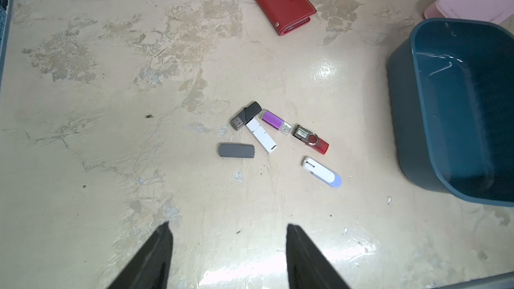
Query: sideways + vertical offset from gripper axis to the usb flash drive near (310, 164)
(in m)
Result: 0.117 meters right, 0.108 meters down
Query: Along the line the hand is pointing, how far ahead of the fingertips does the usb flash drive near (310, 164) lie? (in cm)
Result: 18.6 centimeters
